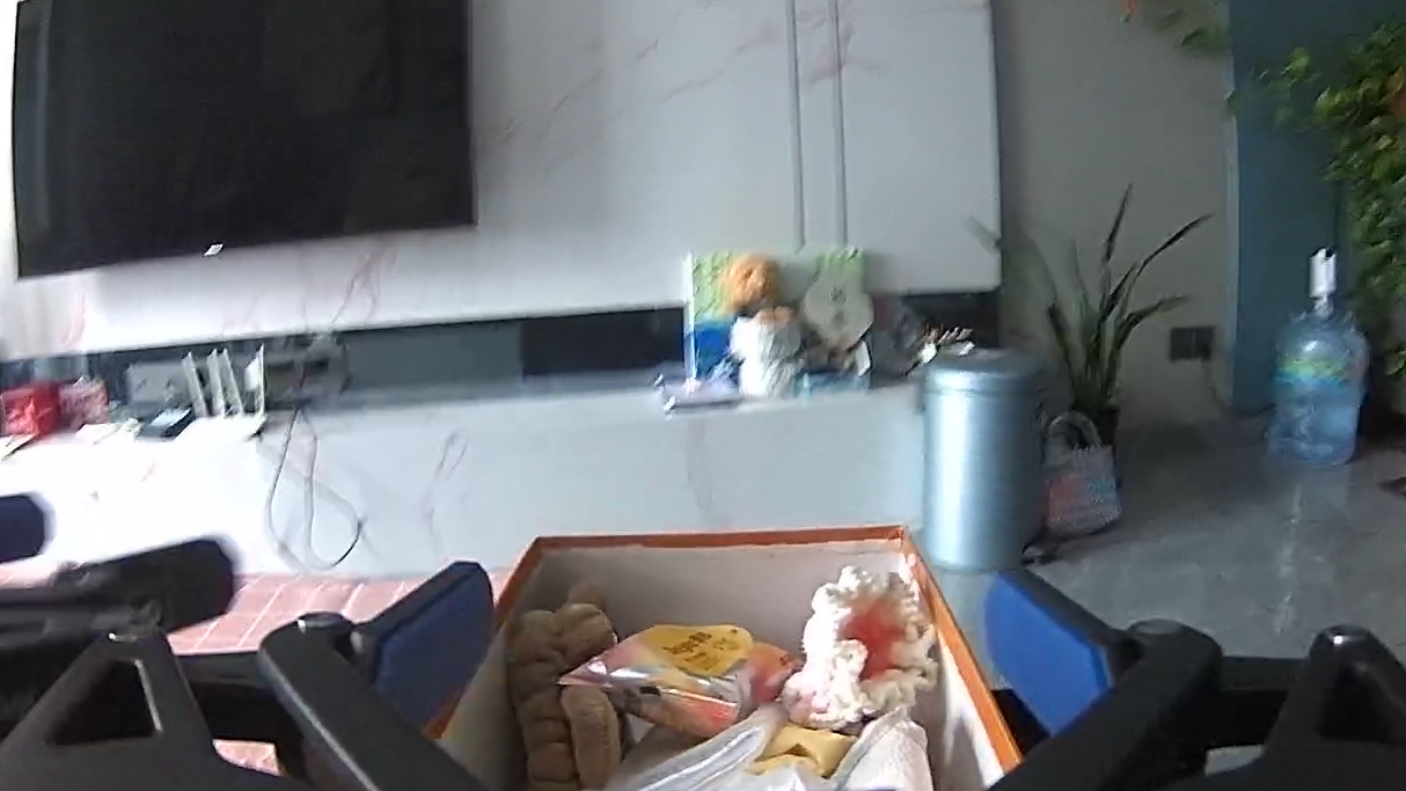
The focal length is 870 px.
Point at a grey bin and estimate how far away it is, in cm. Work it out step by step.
Position in the image: (978, 397)
Edges: (978, 570), (984, 350)
Apparent size = √((984 − 978)² + (570 − 350)²) = 220 px
Physical size ≈ 41.6 cm
Distance from the camera = focal length × physical size ÷ apparent size = 870 × 41.6 ÷ 220 = 164.5 cm
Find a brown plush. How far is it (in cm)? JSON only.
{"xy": [572, 742], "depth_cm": 34.0}
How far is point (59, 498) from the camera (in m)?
1.449
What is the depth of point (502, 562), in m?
1.640
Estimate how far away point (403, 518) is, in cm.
159.4
